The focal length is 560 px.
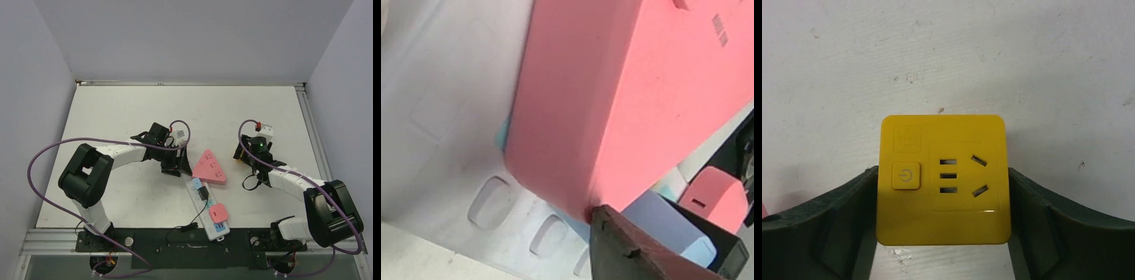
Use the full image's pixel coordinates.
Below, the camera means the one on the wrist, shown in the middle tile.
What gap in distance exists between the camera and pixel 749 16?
168 mm

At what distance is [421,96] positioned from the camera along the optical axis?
12.3 cm

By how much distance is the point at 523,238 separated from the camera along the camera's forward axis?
0.181 meters

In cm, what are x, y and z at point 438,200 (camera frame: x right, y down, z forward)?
(-3.4, 1.6, 14.3)

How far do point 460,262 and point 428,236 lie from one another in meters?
0.075

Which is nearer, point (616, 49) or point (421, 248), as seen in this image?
point (616, 49)

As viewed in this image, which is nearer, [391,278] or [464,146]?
[464,146]

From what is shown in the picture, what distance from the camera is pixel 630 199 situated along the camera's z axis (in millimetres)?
163

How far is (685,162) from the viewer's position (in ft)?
1.165

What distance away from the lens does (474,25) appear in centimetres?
12.6

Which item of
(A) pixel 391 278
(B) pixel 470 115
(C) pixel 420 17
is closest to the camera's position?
(C) pixel 420 17

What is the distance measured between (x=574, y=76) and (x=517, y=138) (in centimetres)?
2.6

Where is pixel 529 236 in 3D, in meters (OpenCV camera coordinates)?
(-0.013, 0.032, 0.183)

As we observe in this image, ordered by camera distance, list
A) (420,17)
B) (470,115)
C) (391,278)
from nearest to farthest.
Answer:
(420,17) < (470,115) < (391,278)

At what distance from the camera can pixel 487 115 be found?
142mm

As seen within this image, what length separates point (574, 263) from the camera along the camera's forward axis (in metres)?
0.214

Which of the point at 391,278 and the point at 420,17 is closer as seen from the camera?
the point at 420,17

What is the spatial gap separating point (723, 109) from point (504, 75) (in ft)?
0.260

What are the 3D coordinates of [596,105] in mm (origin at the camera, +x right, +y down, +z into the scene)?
(6, -8, 134)

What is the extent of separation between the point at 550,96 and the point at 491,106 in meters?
0.015

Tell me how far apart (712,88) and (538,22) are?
6.1cm

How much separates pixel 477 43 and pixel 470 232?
5.8 cm

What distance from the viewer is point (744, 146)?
0.424m
